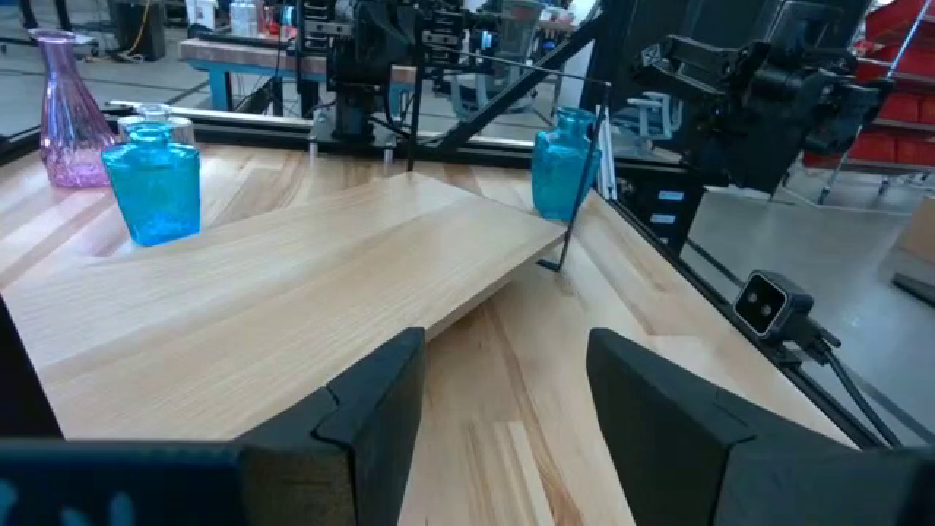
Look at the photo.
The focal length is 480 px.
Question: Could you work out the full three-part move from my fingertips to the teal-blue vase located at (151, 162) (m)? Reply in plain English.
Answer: Estimate: 0.265m left, 0.006m up and 0.280m forward.

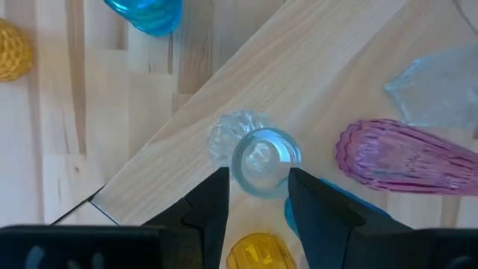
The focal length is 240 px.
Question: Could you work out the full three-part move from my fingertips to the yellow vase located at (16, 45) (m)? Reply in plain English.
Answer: Estimate: 0.219m left, 0.058m up and 0.141m forward.

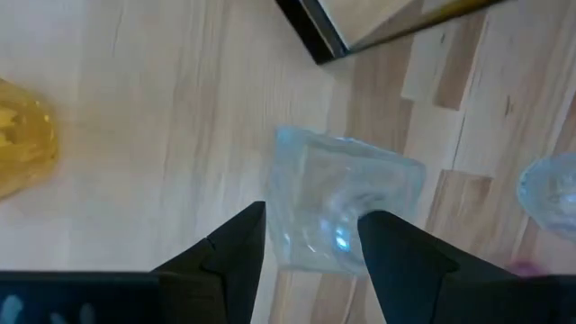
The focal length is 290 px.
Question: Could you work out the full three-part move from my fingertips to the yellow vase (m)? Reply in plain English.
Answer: Estimate: 0.127m left, 0.020m up and 0.028m forward.

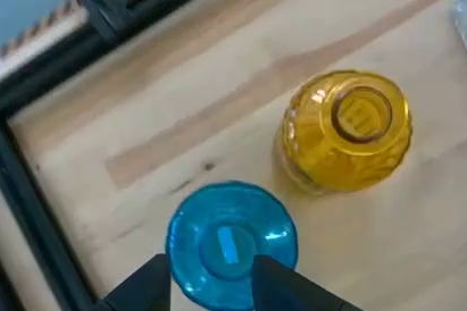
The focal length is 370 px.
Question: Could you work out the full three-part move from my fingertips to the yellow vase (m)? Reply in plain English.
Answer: Estimate: 0.061m right, 0.033m up and 0.065m forward.

